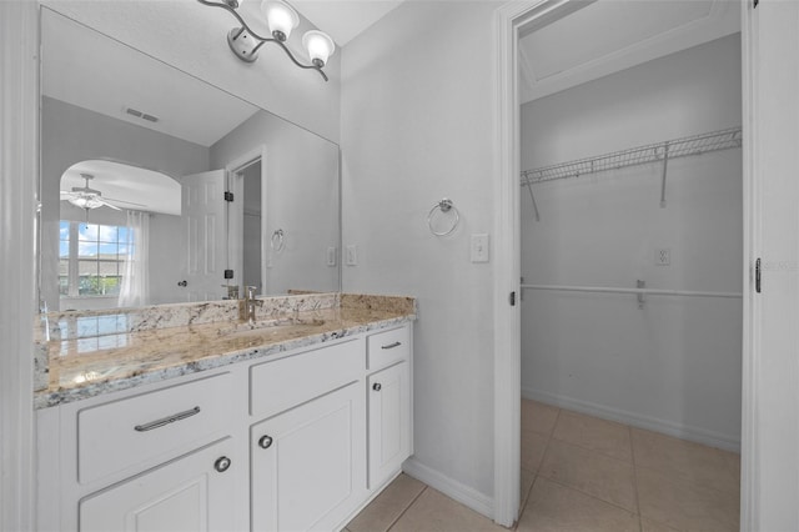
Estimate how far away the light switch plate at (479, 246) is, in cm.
137.6
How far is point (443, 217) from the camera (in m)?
1.471
